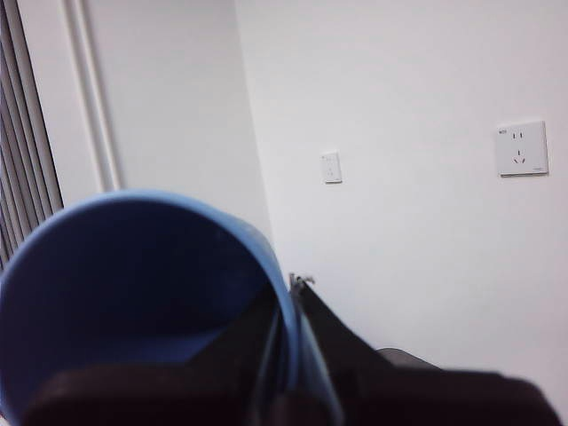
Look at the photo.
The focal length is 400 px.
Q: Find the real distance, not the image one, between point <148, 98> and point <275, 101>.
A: 352 mm
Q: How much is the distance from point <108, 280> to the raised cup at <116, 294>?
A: 8 mm
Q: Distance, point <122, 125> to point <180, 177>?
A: 205 mm
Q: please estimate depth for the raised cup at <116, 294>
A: 152 mm
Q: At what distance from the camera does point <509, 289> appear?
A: 764 mm
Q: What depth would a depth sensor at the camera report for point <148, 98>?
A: 1097 mm
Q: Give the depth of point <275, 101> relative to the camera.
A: 1174 mm
